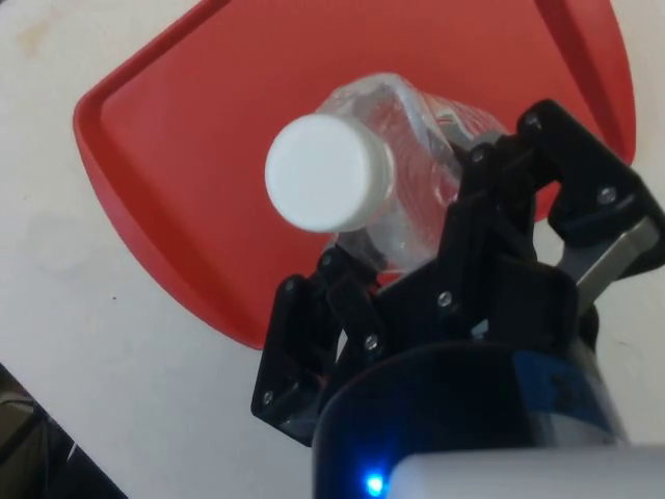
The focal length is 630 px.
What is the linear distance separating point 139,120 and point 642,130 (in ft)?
1.212

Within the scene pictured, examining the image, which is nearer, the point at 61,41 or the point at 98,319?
the point at 61,41

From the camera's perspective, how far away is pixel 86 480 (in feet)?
3.850

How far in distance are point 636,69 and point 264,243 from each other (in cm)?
30.1

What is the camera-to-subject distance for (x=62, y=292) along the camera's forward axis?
0.587m

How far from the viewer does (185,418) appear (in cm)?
63.1

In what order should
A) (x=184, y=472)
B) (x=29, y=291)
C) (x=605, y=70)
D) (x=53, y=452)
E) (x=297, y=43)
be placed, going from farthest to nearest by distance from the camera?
(x=53, y=452) → (x=184, y=472) → (x=29, y=291) → (x=297, y=43) → (x=605, y=70)

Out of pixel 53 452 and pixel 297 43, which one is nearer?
pixel 297 43

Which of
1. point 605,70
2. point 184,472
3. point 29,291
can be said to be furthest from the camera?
point 184,472

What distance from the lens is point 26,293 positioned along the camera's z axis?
1.949ft

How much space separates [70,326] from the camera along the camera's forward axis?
1.980 feet

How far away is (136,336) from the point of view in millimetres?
596

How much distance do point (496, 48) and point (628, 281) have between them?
8.17 inches

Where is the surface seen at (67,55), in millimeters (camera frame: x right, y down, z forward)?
(-203, -156, 484)

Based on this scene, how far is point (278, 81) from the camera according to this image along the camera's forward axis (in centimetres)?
46.5

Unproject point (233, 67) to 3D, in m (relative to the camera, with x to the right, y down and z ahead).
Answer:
(-0.074, -0.142, 0.466)

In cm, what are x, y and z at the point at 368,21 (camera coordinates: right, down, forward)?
(2.3, -16.5, 43.7)

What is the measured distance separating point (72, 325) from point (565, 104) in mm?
471

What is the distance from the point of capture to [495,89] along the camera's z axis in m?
0.444

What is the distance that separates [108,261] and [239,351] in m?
0.142

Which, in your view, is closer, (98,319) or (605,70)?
(605,70)

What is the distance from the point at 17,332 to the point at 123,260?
0.149 m

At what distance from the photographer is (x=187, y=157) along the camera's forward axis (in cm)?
50.4
